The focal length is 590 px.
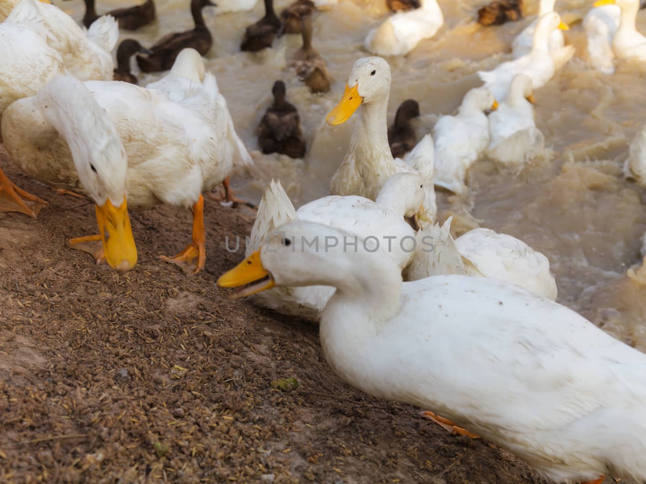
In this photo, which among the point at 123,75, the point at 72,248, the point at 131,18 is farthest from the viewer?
the point at 131,18

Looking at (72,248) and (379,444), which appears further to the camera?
(72,248)

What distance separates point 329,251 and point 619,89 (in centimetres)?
688

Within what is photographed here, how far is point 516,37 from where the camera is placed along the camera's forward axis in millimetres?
9060

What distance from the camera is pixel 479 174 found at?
22.4 ft

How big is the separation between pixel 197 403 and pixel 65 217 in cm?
222

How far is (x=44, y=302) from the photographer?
10.3 ft

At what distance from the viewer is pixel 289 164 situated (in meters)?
6.87

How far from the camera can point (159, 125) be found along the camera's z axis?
3.75m

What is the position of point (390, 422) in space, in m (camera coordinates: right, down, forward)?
(0.34, 0.91, 2.97)

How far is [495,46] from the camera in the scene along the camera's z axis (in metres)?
9.10

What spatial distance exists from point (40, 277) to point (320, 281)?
1.75 meters

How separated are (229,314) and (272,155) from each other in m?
3.67

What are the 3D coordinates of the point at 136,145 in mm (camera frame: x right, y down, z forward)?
(-1135, -587, 3606)

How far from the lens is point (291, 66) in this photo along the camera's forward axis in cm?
861

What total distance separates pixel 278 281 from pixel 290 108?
4.86 meters

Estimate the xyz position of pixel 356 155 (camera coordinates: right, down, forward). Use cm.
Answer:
(30, -78, 531)

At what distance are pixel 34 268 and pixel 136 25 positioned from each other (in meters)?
7.07

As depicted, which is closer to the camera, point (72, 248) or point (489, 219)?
point (72, 248)

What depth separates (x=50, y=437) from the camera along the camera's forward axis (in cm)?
219

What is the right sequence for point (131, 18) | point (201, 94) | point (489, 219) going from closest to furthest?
point (201, 94)
point (489, 219)
point (131, 18)

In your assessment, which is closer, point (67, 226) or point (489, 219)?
point (67, 226)

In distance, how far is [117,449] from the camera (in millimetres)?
2230
